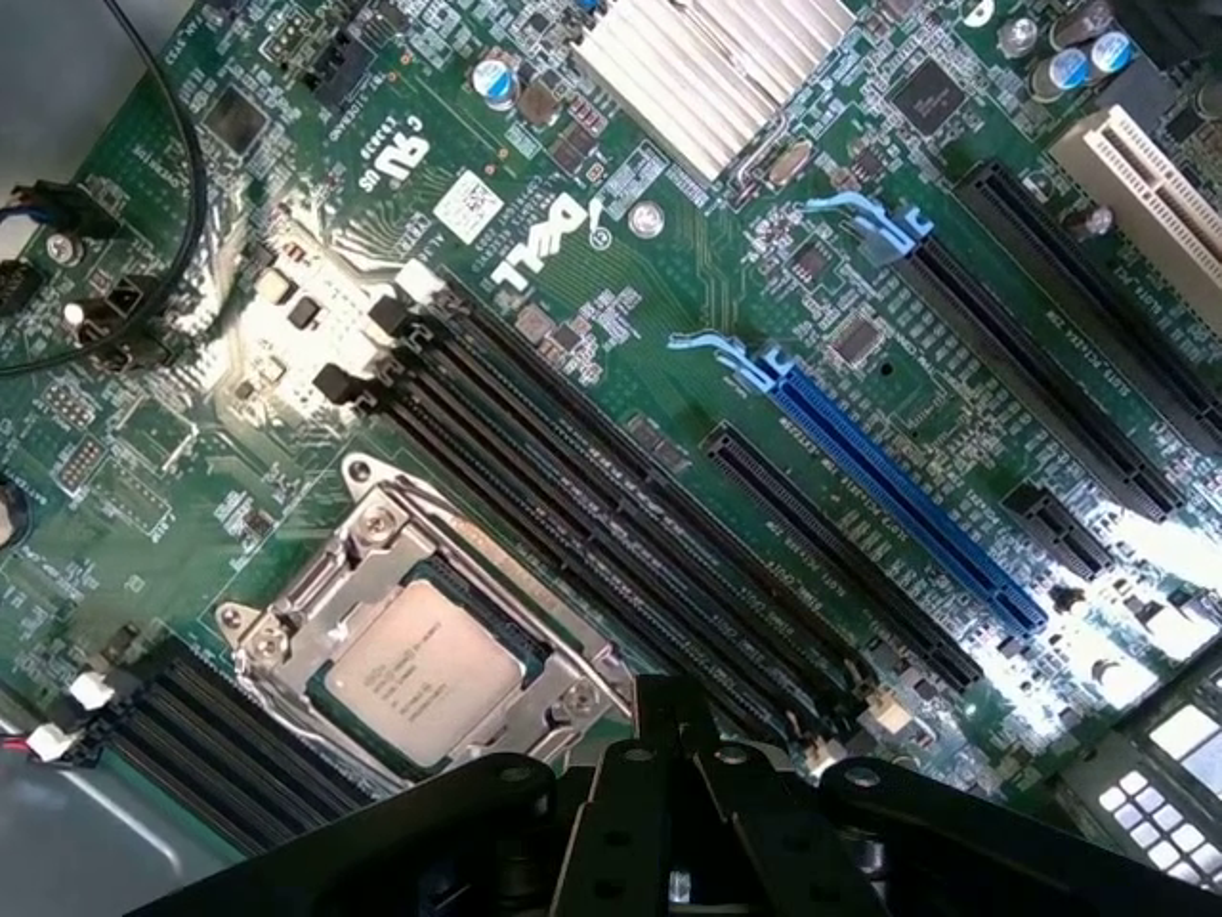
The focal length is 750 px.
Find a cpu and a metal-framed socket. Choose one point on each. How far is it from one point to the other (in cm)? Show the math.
Cpu: pixel (417, 669), depth ≈ 19.1 cm
Metal-framed socket: pixel (306, 619), depth ≈ 19.2 cm
Gap in the image plane ≈ 3.1 cm
Depth gap = 19.2 - 19.1 = 0.1 cm
Distance = √(gap in the image plane² + depth gap²) = √(3.1² + 0.1²) = 3.1 cm
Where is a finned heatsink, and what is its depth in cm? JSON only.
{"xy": [715, 67], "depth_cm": 15.8}
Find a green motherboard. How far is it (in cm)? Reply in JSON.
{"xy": [629, 289], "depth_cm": 17.6}
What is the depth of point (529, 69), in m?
0.166
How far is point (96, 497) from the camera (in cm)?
19.4
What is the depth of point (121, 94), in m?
0.184
